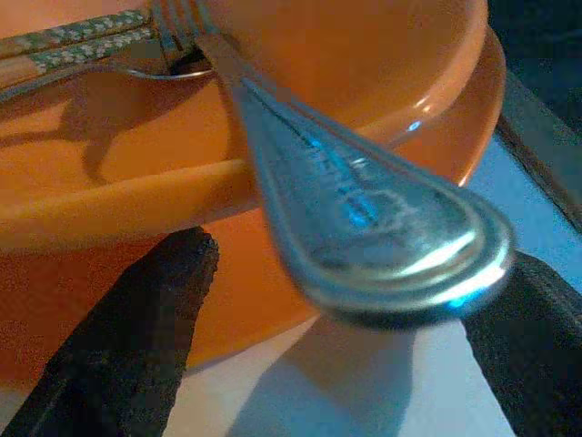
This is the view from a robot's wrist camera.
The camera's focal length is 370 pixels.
estimated depth of the point at (16,249) - 61 mm
the point at (120,363) to the point at (146,405) straight line - 11 mm
distance from camera to the point at (177,339) - 77 mm
Euclidean distance the point at (16,249) to the point at (432,92) - 77 mm
